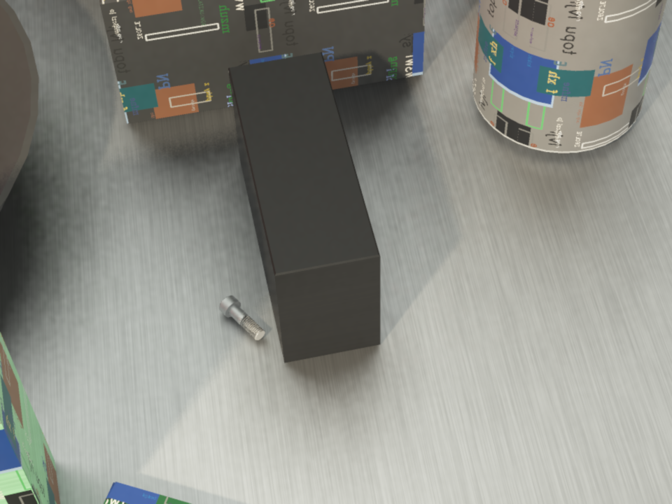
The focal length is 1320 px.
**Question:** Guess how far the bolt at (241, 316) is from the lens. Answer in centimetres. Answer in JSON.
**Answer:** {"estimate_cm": 50.8}

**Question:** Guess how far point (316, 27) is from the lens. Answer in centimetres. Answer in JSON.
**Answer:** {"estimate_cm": 55.3}

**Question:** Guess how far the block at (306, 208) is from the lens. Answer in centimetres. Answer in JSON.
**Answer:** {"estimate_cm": 47.2}

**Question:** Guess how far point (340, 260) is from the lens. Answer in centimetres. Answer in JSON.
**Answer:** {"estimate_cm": 45.8}

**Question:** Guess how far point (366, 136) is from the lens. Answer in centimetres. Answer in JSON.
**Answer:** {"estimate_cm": 56.9}

